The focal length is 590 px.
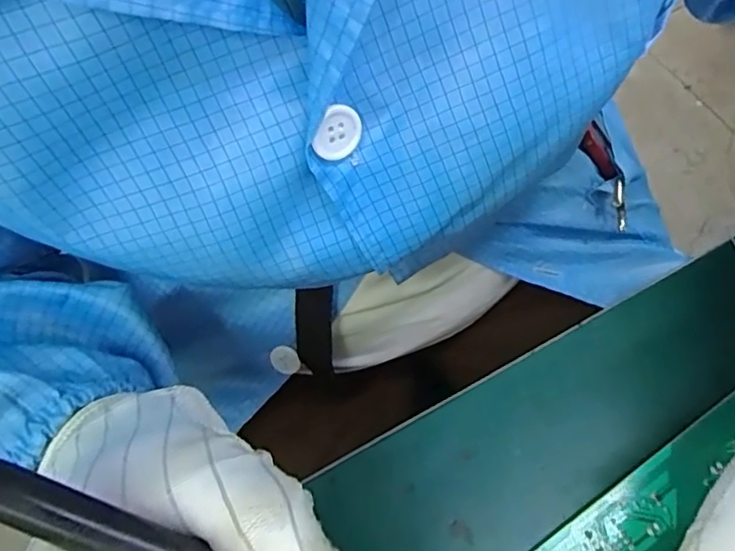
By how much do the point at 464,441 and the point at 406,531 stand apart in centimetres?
4.1

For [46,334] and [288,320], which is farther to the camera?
[288,320]

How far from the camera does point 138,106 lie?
21.8 cm

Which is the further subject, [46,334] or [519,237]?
[519,237]

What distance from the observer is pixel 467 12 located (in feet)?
0.637

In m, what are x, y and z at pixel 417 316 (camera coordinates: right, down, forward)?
(0.034, 0.025, 0.376)

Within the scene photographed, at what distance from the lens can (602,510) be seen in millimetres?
210

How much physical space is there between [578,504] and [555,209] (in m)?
0.221

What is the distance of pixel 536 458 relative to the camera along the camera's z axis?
237 millimetres

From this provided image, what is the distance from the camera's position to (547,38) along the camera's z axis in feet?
0.640

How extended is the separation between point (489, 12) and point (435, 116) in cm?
3.9

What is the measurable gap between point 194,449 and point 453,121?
0.457 feet

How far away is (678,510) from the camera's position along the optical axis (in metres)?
0.204

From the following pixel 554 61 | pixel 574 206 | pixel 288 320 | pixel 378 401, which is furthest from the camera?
pixel 378 401

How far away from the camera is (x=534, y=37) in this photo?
194 mm

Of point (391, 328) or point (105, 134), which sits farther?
point (391, 328)

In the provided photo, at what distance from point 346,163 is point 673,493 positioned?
17.0 cm

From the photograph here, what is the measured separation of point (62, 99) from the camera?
0.200 m

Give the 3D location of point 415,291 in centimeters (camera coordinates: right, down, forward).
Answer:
(3.1, 1.0, 36.1)

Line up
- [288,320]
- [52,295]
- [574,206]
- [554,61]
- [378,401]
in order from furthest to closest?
[378,401] → [574,206] → [288,320] → [52,295] → [554,61]

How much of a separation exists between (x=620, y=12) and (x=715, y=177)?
1.164 m

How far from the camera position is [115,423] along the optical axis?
21.1 centimetres

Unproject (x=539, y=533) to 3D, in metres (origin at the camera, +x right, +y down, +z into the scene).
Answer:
(0.066, 0.098, 0.222)
